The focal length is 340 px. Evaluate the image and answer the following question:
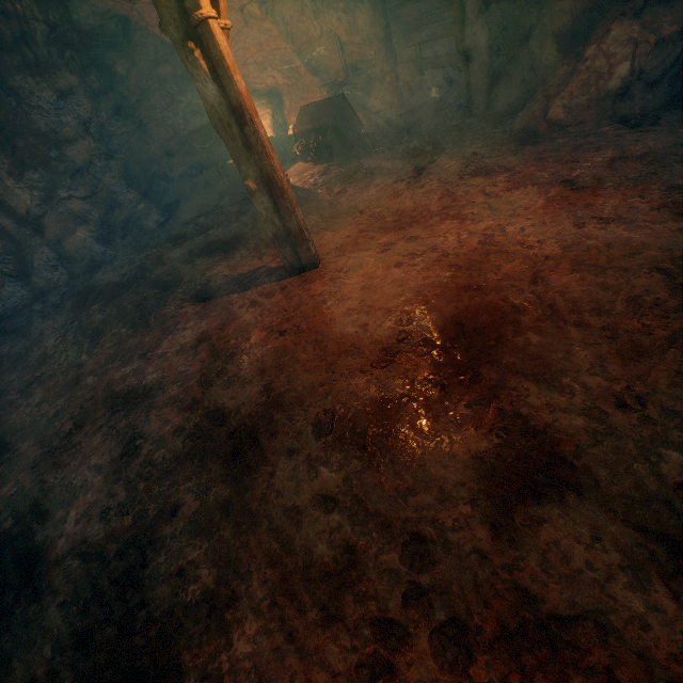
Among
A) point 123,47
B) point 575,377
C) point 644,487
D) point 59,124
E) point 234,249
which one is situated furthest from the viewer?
point 123,47

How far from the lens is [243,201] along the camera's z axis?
9.20m

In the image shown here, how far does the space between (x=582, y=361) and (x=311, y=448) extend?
7.31ft

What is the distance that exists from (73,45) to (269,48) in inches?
211

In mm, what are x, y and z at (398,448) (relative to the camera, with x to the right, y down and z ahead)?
(425, 799, 2543)

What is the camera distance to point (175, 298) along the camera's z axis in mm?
5902

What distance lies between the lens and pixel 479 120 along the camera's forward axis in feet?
24.5

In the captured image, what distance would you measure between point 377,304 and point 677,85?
6.20 m

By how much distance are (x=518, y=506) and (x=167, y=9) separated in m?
5.14

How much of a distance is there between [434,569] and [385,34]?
11.6 metres

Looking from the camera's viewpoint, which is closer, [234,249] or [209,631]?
[209,631]

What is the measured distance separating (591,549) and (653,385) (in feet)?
4.16

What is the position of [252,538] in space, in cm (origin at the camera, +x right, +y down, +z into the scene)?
(-65, 143, 248)

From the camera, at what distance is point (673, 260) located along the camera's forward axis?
300cm

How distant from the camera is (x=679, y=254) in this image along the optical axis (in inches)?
118

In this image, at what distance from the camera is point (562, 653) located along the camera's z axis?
5.02 feet

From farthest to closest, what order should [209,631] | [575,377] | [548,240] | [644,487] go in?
[548,240], [575,377], [209,631], [644,487]

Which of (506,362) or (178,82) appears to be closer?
(506,362)

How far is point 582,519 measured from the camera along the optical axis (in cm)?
193

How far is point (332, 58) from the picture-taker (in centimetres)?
1098

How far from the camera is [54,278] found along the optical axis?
29.2ft

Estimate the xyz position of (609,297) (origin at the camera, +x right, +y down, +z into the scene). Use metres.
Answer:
(2.32, -0.38, 2.96)

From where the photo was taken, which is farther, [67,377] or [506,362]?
[67,377]
